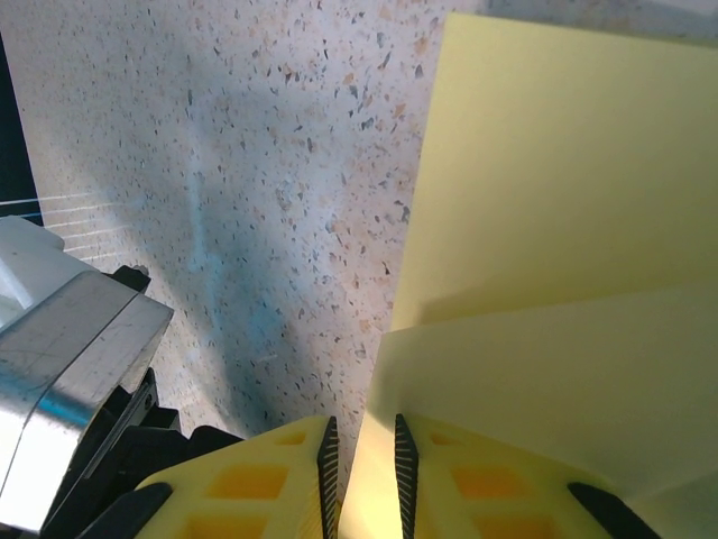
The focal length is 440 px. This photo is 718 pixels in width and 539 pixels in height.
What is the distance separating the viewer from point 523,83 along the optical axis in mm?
68

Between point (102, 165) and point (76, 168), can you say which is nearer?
point (102, 165)

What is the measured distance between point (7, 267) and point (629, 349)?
4.92 inches

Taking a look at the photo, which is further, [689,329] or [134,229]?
[134,229]

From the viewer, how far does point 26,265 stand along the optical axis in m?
0.100

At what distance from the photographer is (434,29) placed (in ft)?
0.265

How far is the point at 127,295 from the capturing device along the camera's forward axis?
0.107m

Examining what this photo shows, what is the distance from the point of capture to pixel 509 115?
0.071 metres

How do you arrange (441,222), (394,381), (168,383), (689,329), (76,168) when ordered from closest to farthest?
(689,329)
(441,222)
(394,381)
(168,383)
(76,168)

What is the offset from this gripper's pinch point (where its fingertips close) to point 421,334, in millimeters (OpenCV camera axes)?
(12, -21, 5)

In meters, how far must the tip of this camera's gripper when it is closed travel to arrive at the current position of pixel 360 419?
0.037

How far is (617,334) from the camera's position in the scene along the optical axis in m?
0.068

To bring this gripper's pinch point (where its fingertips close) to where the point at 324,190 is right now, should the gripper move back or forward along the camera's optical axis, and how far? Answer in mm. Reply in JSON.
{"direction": "forward", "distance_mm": 23}

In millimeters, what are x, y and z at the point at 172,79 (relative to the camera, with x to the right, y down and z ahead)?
(-72, -74, 166)

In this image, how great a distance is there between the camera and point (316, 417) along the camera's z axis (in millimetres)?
86

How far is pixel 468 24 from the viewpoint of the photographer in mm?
72

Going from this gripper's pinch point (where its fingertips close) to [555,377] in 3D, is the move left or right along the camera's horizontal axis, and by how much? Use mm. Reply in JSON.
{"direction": "right", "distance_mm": 33}

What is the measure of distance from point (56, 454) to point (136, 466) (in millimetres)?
52

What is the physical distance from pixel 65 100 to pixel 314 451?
0.327m

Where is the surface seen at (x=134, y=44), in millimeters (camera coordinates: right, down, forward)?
(-97, -98, 185)

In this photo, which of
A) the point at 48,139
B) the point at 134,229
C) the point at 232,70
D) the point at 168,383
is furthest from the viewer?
the point at 48,139

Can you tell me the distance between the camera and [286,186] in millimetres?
128

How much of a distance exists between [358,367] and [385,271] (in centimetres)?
3.3

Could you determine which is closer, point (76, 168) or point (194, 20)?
point (194, 20)

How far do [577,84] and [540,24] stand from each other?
13 mm

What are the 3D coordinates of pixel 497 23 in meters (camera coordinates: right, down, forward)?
(0.022, -0.040, 0.069)
